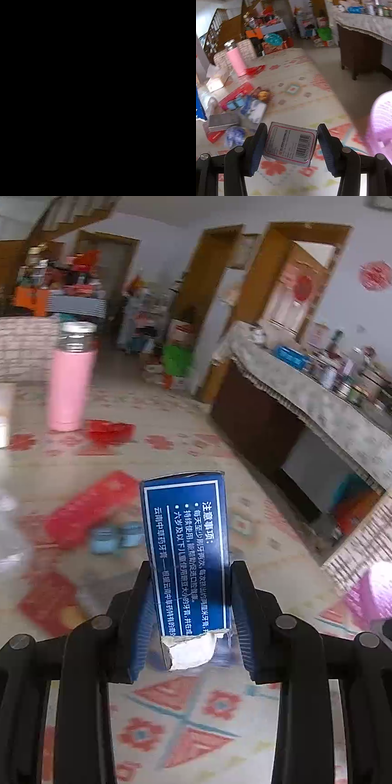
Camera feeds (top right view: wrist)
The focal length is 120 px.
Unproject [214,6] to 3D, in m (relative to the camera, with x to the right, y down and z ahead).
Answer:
(-3.452, -3.942, 3.274)

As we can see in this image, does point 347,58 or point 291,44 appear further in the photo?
point 291,44

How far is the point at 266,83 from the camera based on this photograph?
1.409ft

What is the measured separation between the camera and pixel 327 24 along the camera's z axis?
2.871m

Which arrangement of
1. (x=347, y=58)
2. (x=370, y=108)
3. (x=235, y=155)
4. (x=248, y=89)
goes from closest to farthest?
(x=235, y=155), (x=248, y=89), (x=370, y=108), (x=347, y=58)

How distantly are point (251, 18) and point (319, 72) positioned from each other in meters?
3.153

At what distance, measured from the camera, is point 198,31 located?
3408 mm

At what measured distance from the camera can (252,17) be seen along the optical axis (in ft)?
8.408

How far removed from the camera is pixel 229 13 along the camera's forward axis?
381.3 centimetres

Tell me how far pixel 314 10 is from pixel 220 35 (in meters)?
3.301

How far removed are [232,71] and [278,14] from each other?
4469 mm

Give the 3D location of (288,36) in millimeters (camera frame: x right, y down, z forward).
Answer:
(-148, -1682, 3061)

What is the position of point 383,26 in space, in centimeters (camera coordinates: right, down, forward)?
(69.5, -54.3, 62.2)

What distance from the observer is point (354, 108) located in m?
1.173

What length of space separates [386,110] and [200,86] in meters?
1.016

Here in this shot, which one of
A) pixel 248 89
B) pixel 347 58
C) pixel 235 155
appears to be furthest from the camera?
pixel 347 58

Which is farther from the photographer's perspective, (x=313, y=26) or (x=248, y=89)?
(x=313, y=26)

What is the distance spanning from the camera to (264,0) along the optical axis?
3.383 meters

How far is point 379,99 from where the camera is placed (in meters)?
0.214

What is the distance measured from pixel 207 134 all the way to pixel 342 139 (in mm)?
330

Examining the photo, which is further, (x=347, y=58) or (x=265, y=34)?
(x=265, y=34)

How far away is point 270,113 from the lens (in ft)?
1.004

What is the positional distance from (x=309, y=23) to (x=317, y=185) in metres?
4.153
